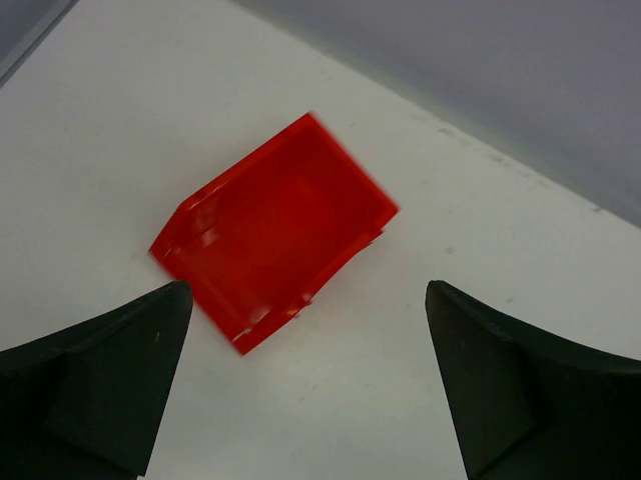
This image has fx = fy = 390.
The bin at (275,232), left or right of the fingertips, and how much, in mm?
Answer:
41 millimeters left.
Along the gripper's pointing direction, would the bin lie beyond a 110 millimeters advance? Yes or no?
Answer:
Yes.
